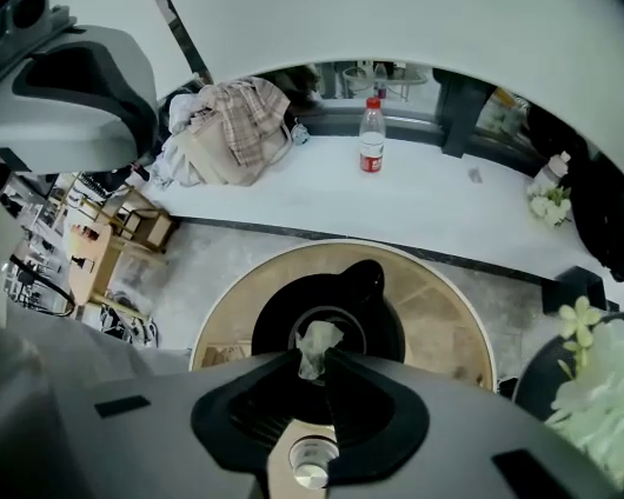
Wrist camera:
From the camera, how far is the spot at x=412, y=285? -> The spot at x=412, y=285 sits about 13.1 inches away.
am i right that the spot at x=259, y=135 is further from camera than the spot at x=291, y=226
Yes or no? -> No
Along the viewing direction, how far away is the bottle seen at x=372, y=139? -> 15.8 inches, roughly.
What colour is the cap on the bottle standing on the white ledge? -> Red
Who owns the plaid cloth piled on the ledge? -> The photo can't tell me that.
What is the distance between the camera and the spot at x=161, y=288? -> The depth is 38.7 inches.
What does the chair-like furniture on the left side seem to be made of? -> Wood
